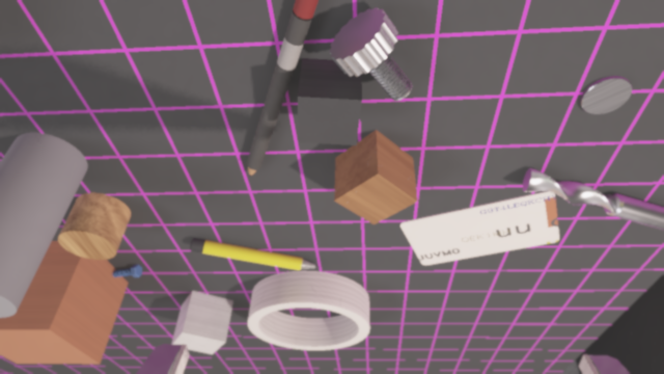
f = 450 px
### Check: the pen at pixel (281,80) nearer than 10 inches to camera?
yes

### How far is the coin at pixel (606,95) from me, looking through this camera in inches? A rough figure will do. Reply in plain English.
Along the camera's viewing axis, the coin at pixel (606,95) is 7 inches out.

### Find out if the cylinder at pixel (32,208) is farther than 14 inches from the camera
no

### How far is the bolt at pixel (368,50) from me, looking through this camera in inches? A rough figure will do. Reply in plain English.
The distance between the lens and the bolt at pixel (368,50) is 6 inches.

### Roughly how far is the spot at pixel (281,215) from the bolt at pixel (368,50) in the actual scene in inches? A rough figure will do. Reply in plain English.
The vector from the spot at pixel (281,215) to the bolt at pixel (368,50) has a length of 5 inches.

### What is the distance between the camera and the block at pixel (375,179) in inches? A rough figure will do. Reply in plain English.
Relative to the camera, the block at pixel (375,179) sits at a depth of 8 inches.

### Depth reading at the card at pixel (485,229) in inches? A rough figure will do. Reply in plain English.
Seen from the camera, the card at pixel (485,229) lies at a depth of 11 inches.

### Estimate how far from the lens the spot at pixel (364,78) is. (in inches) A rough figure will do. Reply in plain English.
The range from the camera to the spot at pixel (364,78) is 7 inches.

